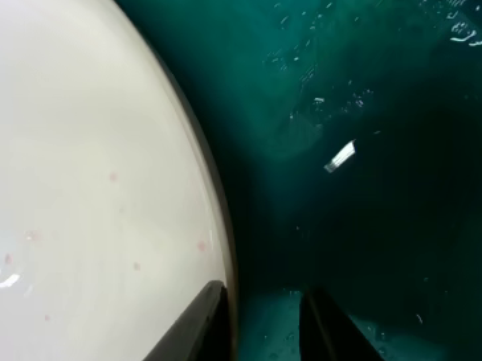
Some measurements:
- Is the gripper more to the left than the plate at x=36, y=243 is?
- no
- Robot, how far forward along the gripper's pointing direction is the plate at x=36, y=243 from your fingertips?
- I'd say 3.0 cm.
